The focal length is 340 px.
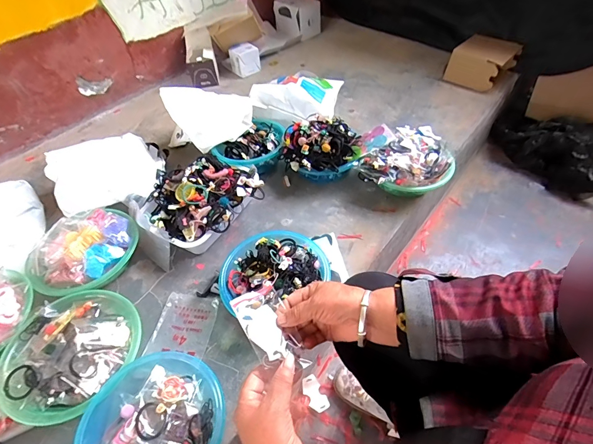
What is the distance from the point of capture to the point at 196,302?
74.0 centimetres

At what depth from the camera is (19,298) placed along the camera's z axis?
68.2cm

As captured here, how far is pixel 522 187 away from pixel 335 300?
1.108m

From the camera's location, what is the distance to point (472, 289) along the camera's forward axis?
36.4cm

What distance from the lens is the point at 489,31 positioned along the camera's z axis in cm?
144.3

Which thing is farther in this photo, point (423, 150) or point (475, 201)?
point (475, 201)

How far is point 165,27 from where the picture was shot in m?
1.394

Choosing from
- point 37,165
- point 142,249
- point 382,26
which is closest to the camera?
point 142,249

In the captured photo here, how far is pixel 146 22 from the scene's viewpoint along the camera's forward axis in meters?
1.323

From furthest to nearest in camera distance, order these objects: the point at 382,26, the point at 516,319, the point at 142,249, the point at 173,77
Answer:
the point at 382,26, the point at 173,77, the point at 142,249, the point at 516,319

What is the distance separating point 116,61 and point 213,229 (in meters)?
0.963

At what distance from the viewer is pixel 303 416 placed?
740 mm

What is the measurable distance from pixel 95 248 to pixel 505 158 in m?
1.364

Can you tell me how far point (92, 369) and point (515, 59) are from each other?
5.288 feet

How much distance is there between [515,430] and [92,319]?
680 millimetres

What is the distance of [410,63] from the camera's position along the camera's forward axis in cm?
146.2

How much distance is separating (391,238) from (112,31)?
4.103ft

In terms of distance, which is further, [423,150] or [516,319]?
[423,150]

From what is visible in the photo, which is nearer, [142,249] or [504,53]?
[142,249]

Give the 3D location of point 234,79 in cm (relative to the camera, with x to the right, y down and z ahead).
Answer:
(-26.6, -61.2, 144.4)

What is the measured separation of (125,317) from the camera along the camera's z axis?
2.200ft

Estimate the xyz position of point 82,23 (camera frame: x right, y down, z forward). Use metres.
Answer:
(-0.738, -0.685, 1.160)

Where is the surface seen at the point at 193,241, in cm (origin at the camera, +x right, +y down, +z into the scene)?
(-23.5, 4.4, 77.1)
